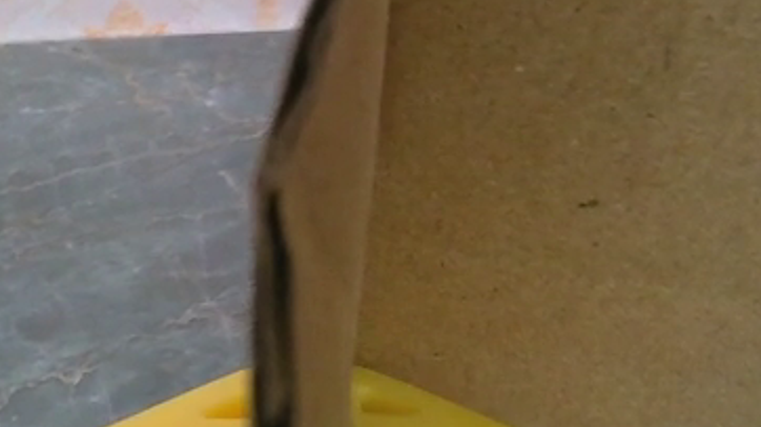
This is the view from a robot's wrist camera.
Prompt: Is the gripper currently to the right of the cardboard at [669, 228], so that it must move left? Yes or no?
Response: No

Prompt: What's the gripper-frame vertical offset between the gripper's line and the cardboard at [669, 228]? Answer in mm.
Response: Up 23 mm

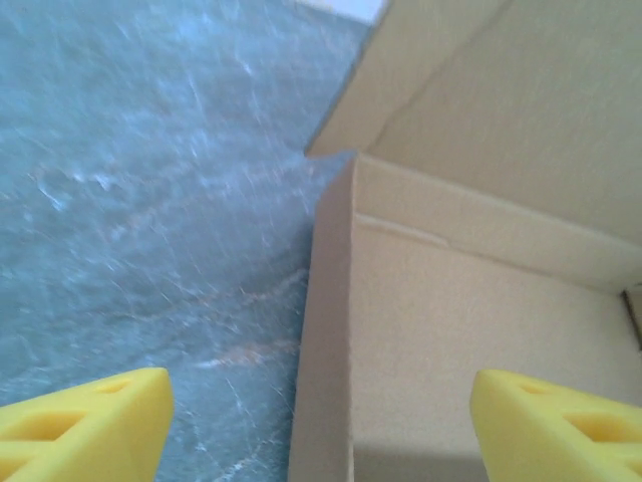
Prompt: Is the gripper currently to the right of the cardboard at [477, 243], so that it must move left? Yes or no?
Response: No

